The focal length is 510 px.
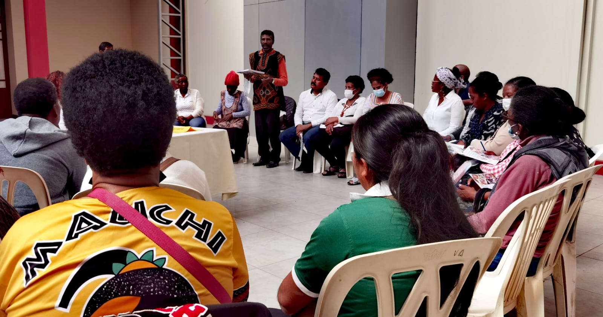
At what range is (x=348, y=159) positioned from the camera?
539cm

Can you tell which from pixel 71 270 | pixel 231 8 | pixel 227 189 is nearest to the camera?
pixel 71 270

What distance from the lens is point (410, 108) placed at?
1284 mm

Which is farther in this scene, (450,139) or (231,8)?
(231,8)

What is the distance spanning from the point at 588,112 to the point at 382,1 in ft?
9.17

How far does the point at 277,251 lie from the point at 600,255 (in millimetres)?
1976

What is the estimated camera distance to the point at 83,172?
246 centimetres

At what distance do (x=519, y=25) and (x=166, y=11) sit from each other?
23.0 feet

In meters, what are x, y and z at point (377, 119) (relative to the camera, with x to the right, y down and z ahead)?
(0.18, -0.10, 1.26)

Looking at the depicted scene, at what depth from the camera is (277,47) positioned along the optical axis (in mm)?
8203

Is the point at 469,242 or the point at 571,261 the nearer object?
the point at 469,242

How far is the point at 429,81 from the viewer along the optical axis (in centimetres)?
680

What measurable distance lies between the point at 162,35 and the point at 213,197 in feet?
21.3

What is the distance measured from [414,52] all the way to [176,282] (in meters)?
6.73

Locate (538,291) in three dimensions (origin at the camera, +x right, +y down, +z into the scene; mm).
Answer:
(854, 482, 1856)

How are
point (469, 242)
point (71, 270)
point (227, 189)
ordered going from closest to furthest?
1. point (71, 270)
2. point (469, 242)
3. point (227, 189)

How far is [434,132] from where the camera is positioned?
1234mm

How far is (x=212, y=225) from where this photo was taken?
97cm

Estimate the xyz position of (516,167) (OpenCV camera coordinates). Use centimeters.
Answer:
(80, 3, 192)

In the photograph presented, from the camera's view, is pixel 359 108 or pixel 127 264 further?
pixel 359 108

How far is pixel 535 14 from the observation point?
5.67 meters

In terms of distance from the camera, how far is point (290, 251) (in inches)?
127

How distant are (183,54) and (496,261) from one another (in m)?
9.55
